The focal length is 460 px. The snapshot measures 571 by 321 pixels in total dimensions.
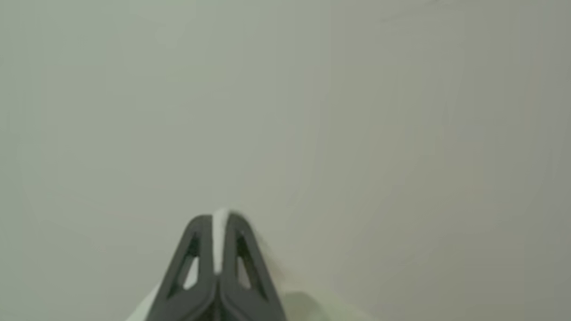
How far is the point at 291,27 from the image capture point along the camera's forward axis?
0.390 metres

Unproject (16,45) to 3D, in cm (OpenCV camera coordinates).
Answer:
(-23.8, -10.3, 38.3)

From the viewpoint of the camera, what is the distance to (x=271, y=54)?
1.290 feet

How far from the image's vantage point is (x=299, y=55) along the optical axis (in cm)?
39.4

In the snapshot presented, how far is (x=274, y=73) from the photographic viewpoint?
0.396 meters

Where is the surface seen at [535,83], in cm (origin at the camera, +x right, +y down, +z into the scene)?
(20.1, -6.2, 40.1)

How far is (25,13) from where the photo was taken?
1.245 feet

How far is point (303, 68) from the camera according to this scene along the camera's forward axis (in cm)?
39.6

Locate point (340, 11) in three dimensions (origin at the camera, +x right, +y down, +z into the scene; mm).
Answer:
(44, -122, 389)

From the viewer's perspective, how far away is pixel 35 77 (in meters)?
0.388

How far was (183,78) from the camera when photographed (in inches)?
15.57

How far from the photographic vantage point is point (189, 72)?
39.4 cm
